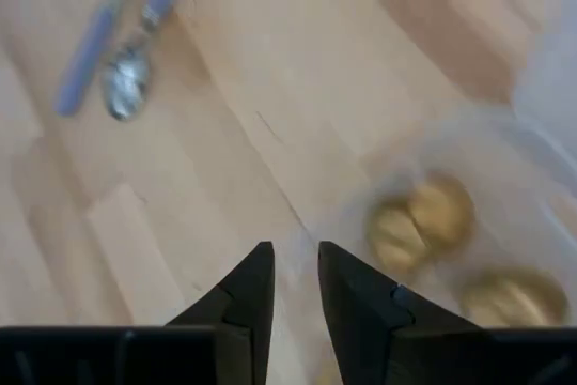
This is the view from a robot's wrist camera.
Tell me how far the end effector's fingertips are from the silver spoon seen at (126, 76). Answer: Measured at the fingertips, my distance to the silver spoon seen at (126, 76) is 20.9 cm.
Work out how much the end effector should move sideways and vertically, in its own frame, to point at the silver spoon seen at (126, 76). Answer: To center the silver spoon seen at (126, 76) on the tool axis, the gripper moves 11.4 cm to the left and 4.8 cm up.
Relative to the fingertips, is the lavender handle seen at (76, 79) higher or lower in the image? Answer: The lavender handle seen at (76, 79) is higher in the image.
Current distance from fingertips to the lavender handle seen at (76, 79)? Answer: Distance from the fingertips to the lavender handle seen at (76, 79): 24.8 cm.
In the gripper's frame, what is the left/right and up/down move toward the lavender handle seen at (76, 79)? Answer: The alignment correction needed for the lavender handle seen at (76, 79) in the end effector's frame is 15.9 cm to the left and 4.5 cm up.
